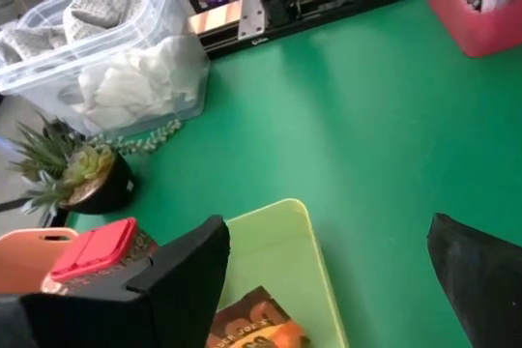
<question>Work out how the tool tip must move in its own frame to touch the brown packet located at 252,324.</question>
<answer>42 millimeters left, 108 millimeters down and 65 millimeters forward</answer>
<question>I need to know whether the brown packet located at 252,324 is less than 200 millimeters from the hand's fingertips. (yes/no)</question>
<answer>yes</answer>
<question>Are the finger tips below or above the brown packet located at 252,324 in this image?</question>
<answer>above</answer>
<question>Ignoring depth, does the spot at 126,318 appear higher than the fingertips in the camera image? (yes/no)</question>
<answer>no</answer>
